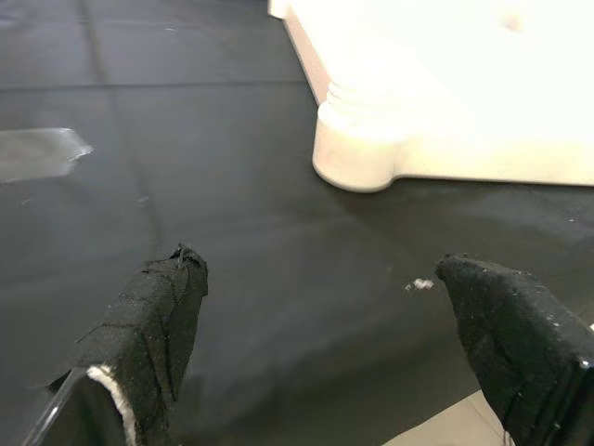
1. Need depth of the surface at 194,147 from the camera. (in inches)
Around 9.9 inches
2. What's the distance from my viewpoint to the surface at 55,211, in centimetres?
Around 19.0 centimetres
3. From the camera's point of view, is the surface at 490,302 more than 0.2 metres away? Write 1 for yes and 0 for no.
0
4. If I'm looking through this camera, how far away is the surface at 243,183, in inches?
Around 9.1 inches
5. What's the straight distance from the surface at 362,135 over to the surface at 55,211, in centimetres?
Around 17.1 centimetres
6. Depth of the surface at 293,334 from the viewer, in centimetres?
Around 16.6 centimetres
